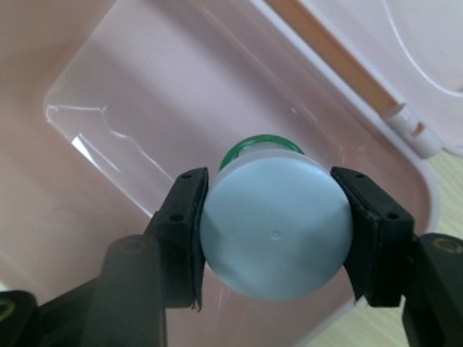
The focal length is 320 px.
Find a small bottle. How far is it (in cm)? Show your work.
Position in the image: (277, 219)
Edge pixels: (209, 191), (346, 253)
Size in the image = sqrt((346 - 209)^2 + (253 - 191)^2) = 150 px
Actual size ≈ 4.0 cm
Depth = focal length * actual size / size in the image = 320 * 4.0 / 150 = 8.5 cm
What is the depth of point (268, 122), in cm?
23.4
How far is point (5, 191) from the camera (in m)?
0.169
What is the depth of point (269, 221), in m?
0.082
